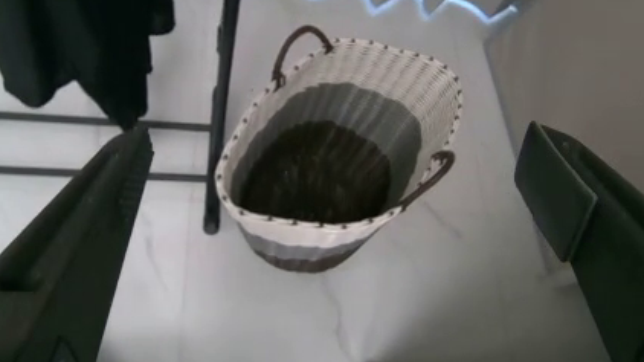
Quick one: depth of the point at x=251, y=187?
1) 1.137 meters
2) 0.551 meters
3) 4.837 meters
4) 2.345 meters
1
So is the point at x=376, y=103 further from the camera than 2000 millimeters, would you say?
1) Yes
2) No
2
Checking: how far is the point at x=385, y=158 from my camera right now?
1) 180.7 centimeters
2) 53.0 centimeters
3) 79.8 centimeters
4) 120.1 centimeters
4
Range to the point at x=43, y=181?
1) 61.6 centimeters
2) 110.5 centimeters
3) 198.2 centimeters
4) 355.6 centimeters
2
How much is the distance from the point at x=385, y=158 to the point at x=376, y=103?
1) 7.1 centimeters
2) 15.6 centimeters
2
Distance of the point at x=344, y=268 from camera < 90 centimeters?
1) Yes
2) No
2
